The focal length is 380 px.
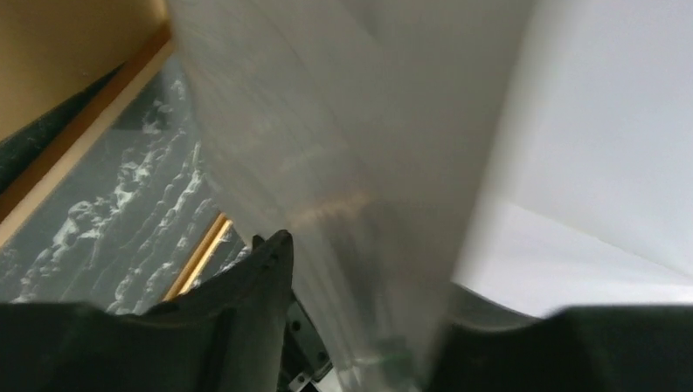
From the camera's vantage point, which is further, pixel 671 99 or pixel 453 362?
pixel 671 99

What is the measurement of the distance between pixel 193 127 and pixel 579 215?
2.772ft

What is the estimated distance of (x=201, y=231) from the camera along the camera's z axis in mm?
602

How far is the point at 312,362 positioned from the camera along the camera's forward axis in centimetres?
31.3

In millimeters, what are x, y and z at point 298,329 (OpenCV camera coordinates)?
(-41, 113, 318)

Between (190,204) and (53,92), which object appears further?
(190,204)

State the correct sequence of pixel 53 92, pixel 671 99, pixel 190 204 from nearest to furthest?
pixel 53 92, pixel 190 204, pixel 671 99

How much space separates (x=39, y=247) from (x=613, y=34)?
0.753m

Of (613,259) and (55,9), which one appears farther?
(613,259)

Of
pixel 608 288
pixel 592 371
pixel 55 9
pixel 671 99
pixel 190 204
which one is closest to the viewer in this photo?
pixel 592 371

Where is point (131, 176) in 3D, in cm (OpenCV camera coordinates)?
(-24.2, -2.2, 41.9)

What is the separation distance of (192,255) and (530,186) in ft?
2.369

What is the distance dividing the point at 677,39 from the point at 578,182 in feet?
1.109

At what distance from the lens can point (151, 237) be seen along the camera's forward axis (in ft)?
1.617

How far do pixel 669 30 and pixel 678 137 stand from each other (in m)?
0.210

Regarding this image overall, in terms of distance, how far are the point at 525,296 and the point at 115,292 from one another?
2.683ft

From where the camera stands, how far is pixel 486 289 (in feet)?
2.900

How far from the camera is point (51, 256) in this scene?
36.2 centimetres

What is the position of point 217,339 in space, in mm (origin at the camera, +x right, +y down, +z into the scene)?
(-20, 22, 57)

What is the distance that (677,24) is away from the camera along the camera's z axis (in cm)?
50.5

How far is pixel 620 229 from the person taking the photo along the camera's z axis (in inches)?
33.80

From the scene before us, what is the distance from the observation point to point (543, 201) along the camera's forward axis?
0.882 metres

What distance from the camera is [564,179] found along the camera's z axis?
0.803 metres
